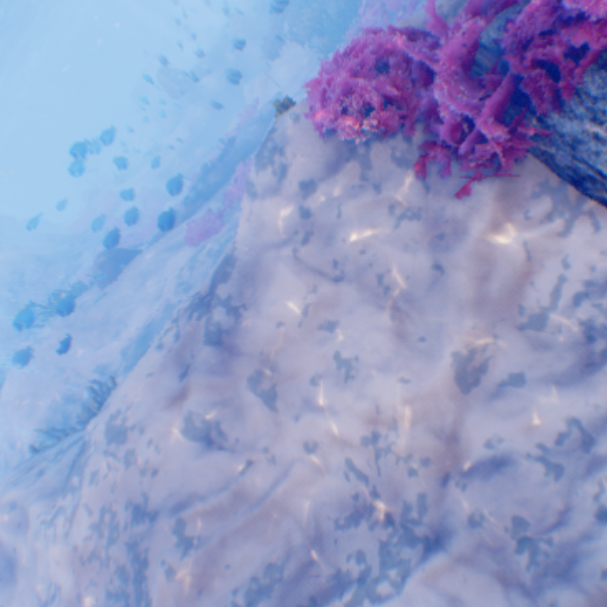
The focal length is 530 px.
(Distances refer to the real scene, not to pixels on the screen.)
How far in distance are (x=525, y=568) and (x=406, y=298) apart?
273cm

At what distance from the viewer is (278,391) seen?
6.08 meters

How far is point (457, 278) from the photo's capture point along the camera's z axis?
5393mm

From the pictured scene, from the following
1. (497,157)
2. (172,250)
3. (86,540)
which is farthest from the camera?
(172,250)

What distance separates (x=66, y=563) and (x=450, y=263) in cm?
623

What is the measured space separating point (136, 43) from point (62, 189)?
24.1 metres

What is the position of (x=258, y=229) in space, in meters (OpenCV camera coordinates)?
(-0.53, -0.92, 6.66)

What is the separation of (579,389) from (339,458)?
2486 mm

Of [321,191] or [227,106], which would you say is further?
[227,106]

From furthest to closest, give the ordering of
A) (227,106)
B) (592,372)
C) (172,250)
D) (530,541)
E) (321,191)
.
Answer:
(227,106), (172,250), (321,191), (592,372), (530,541)

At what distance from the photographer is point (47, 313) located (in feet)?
64.9

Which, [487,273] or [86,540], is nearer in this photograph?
[487,273]

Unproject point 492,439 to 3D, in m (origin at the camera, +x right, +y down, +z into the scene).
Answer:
(1.74, 1.24, 4.71)

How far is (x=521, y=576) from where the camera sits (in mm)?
4050

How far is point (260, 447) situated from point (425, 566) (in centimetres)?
226

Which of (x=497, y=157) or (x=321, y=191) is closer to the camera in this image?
(x=497, y=157)

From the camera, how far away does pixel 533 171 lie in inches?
206

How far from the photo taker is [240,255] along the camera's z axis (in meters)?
6.73

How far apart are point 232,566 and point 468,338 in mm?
3395

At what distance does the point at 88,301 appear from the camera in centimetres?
1834

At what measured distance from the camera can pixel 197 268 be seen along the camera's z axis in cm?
1560

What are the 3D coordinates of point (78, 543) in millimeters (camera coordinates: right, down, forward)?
(-2862, 3092, 7069)

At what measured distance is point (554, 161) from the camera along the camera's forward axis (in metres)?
5.03
